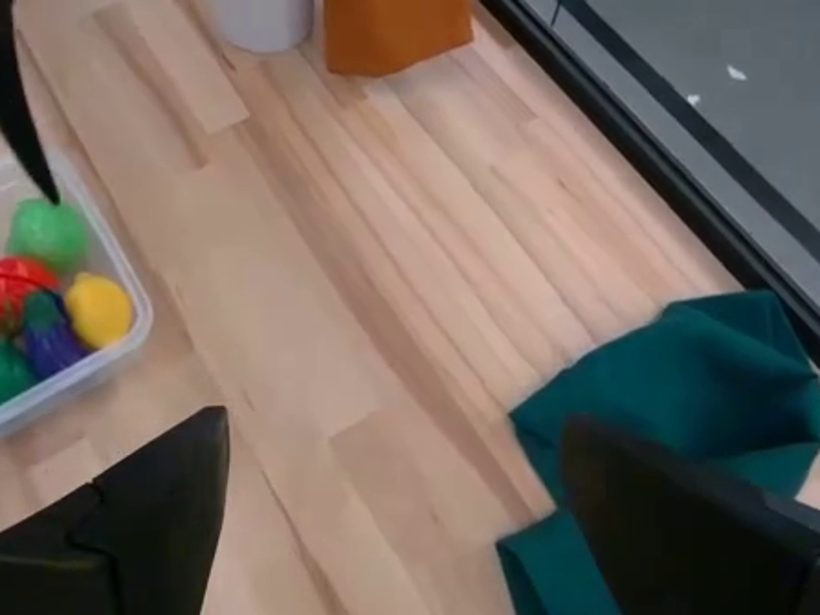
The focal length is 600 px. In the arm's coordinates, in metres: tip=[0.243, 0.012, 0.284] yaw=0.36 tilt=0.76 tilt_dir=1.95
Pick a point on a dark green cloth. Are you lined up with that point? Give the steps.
Dark green cloth: pixel (688, 393)
Where the gripper would land if lowered straight down: (358, 545)
Error right in the picture: about 0.224 m
Error up in the picture: about 0.096 m
Picture right, in the arm's axes = (cos(yaw), sin(yaw)) = (cos(0.36), sin(0.36)) = (0.936, 0.352)
Picture up, in the arm's axes = (-sin(yaw), cos(yaw)) = (-0.352, 0.936)
Move = error right * picture right + error up * picture up = 0.224 * (0.936, 0.352) + 0.096 * (-0.352, 0.936) = (0.176, 0.169) m
Target = tip + move = (0.243, 0.012) + (0.176, 0.169) = (0.419, 0.181) m
Distance to move = sqrt(0.176^2 + 0.169^2) = 0.244 m
Lined up (within 0.02 m)? 0.244 >= 0.02, so no
